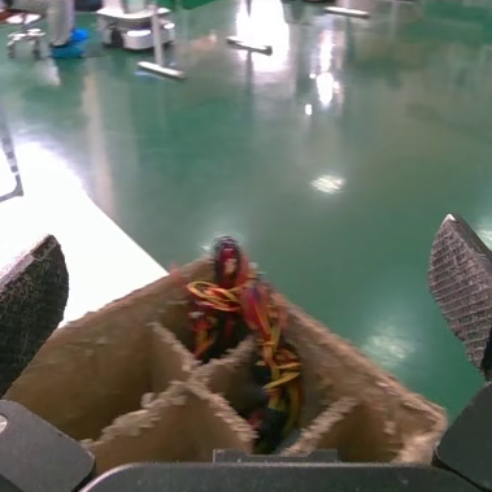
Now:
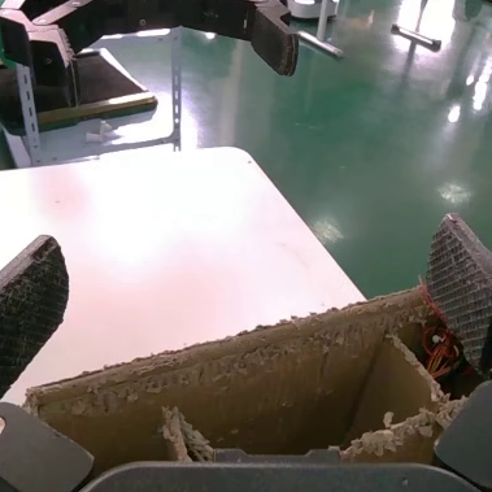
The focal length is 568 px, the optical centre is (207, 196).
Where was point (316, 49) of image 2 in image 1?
[158, 76]
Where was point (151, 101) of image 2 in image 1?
out of view
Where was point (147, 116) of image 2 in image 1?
out of view
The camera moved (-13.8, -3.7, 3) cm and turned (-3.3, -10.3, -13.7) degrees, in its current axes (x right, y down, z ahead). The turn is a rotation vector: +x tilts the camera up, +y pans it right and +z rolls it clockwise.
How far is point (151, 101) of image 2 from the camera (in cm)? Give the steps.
In image 1: out of view, so can't triangulate
Depth ≈ 203.6 cm
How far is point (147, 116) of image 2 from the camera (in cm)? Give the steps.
In image 1: out of view, so can't triangulate
Depth ≈ 205.1 cm
